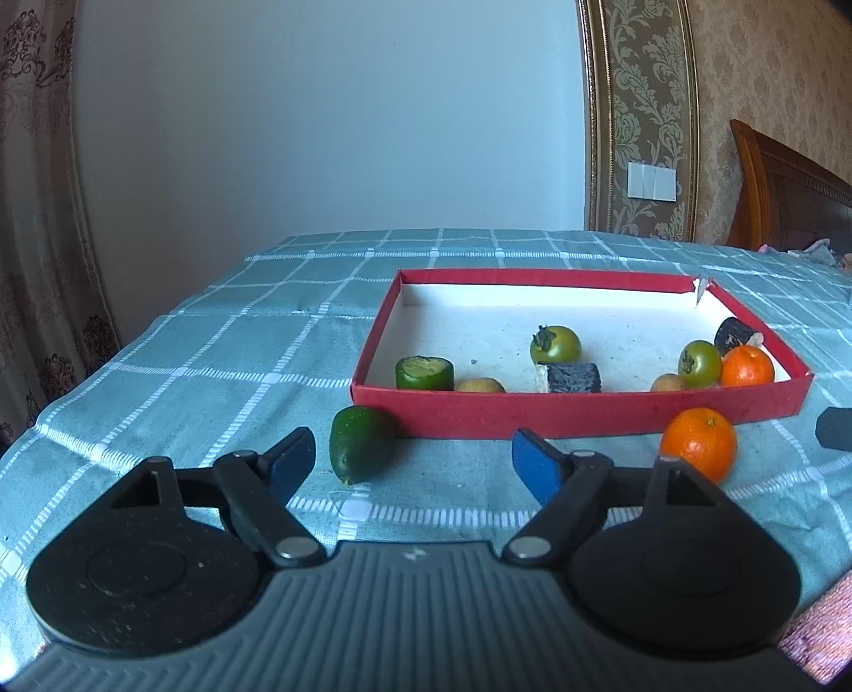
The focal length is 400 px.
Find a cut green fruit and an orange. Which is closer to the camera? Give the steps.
Cut green fruit: at (362, 436), depth ≈ 17.8 cm
Orange: at (699, 436), depth ≈ 14.7 cm
Comparison: 14.7 < 17.8
Answer: orange
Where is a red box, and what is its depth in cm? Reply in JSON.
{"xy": [480, 311], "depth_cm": 34.6}
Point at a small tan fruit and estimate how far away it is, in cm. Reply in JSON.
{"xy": [666, 378], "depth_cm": 20.0}
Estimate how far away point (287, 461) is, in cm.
11.4
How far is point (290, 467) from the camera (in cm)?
11.6
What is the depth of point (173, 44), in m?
0.59
